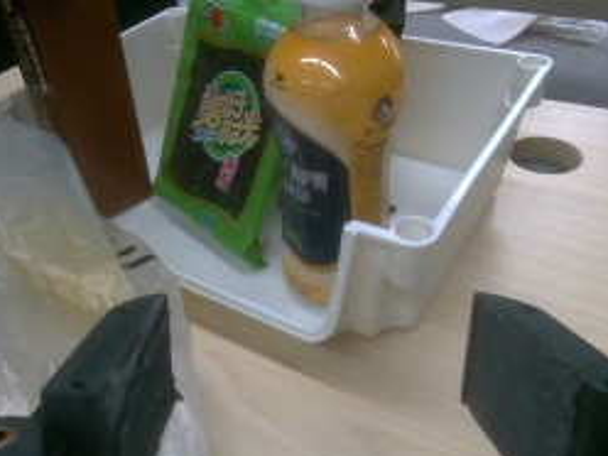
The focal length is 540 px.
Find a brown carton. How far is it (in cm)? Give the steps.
Position in the image: (77, 99)
Edges: (38, 111), (132, 92)
Span in the image = sqrt((132 - 38)^2 + (111 - 92)^2) = 96 px
True span: about 5.6 cm
Depth = focal length * true span / span in the image = 540 * 5.6 / 96 = 31.5 cm
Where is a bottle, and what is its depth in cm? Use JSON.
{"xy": [329, 136], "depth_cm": 21.5}
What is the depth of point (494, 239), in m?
0.322
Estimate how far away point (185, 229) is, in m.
0.355
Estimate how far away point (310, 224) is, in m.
0.254
